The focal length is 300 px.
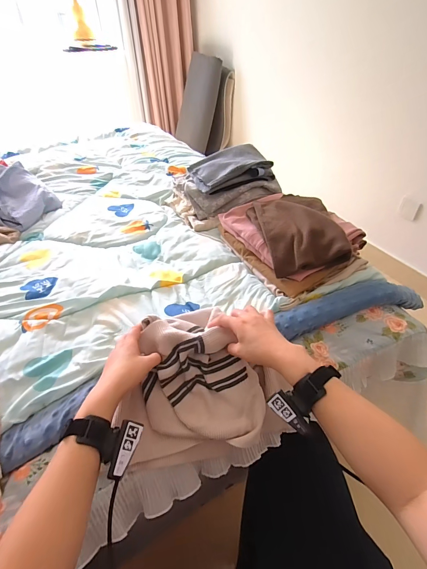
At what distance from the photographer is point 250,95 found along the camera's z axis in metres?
2.114

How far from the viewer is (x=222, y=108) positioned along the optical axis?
7.402 feet

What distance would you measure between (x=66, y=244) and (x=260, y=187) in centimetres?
59.4

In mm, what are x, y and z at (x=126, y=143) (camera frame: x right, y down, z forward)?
(-418, -675, 1432)

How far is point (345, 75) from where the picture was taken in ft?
5.016

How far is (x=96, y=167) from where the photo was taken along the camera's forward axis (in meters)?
1.264

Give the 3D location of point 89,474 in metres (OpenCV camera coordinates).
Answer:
(-0.143, 0.220, 0.346)

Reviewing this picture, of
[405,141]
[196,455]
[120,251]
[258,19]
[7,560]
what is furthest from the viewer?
[258,19]

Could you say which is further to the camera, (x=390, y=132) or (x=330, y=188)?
(x=330, y=188)

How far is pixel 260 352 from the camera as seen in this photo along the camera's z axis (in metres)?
0.460

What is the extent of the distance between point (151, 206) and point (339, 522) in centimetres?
94.4

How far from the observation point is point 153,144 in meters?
1.395

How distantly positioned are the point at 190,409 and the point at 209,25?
2.638 meters

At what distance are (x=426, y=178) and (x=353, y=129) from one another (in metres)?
0.535

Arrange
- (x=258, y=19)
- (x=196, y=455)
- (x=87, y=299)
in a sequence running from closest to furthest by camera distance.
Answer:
1. (x=196, y=455)
2. (x=87, y=299)
3. (x=258, y=19)

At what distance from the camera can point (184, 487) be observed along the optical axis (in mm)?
480

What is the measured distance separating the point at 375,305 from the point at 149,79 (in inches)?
99.51

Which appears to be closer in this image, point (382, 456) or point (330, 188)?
point (382, 456)

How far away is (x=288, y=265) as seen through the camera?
2.139 feet

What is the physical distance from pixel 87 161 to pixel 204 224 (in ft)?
2.469

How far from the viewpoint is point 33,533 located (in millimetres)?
284

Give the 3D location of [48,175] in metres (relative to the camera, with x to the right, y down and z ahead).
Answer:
(-0.659, -0.438, 1.197)

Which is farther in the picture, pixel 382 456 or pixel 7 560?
pixel 382 456
